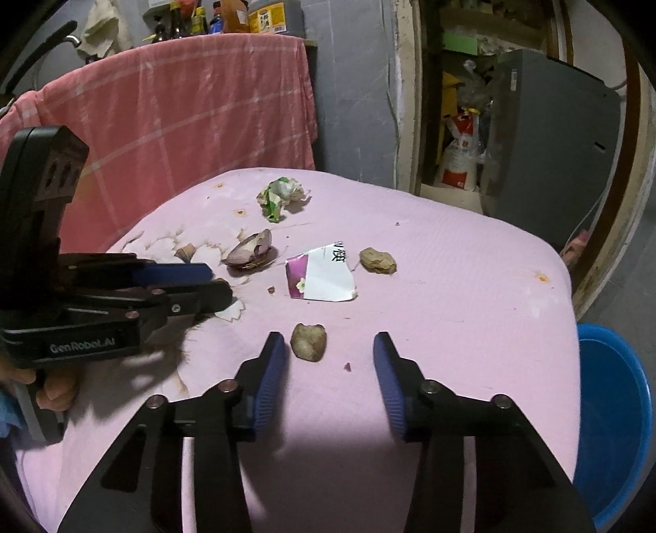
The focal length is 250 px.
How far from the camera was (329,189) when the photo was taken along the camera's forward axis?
260 millimetres

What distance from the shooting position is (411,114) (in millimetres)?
501

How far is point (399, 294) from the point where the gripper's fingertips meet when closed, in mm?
52

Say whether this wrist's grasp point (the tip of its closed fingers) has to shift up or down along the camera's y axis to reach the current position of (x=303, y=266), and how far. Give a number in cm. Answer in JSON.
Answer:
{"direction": "up", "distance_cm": 4.1}

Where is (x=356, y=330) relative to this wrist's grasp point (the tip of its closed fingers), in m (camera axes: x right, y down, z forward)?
(0.015, -0.006, 0.001)

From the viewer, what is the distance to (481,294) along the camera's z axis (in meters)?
0.136

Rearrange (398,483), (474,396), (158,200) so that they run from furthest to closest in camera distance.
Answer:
(158,200) → (474,396) → (398,483)

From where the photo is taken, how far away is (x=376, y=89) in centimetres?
48.7

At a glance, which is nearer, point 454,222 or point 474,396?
point 474,396

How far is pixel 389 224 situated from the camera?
20.3 cm

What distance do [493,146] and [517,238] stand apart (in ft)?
3.828

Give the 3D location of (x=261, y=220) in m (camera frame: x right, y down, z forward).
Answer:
(-0.060, -0.049, 0.226)

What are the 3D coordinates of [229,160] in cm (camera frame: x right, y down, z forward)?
(-17.0, -20.0, 39.2)

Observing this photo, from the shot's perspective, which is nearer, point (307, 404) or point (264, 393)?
point (264, 393)

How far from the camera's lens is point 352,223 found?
0.684 feet

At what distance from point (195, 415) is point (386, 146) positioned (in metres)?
0.670

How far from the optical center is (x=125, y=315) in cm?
8.2

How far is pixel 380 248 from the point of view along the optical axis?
0.180 meters

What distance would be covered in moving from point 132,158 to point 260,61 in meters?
0.296

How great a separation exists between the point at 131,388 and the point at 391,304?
0.516ft

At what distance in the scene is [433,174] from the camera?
133.3 centimetres

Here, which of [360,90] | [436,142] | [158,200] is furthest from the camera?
[436,142]

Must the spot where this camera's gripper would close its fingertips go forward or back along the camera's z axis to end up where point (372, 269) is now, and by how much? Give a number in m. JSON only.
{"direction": "forward", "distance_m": 0.036}

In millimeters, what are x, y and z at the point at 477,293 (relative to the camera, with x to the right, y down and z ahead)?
(95, 13, 137)

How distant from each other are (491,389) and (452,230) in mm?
138

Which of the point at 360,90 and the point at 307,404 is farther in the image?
the point at 360,90

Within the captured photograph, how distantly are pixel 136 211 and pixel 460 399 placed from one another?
39.3 cm
